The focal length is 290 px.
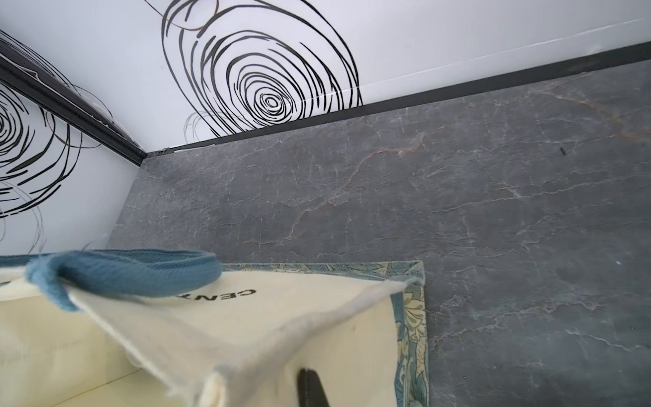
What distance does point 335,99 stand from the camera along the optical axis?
0.436 metres

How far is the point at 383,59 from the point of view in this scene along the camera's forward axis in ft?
1.219

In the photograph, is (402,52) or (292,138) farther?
(292,138)

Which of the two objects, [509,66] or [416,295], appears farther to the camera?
[509,66]

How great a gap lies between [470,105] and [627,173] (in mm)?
137

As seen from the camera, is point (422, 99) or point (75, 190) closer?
point (422, 99)

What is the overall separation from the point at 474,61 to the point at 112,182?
0.740 m

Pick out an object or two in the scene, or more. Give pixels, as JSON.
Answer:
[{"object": "cloth", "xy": [248, 349]}]

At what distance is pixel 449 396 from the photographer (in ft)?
0.753

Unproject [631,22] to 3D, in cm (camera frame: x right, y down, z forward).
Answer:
(26.7, -14.7, 29.3)

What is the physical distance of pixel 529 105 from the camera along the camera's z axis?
12.03 inches

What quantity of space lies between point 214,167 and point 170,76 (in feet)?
0.518

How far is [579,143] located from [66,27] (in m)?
0.679

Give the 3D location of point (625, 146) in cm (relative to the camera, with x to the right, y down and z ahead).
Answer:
(23.7, -4.1, 25.9)

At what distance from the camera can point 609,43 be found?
0.307m

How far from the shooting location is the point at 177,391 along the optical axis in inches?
2.29

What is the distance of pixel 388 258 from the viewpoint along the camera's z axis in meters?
0.298

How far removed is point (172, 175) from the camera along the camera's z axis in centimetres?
55.0
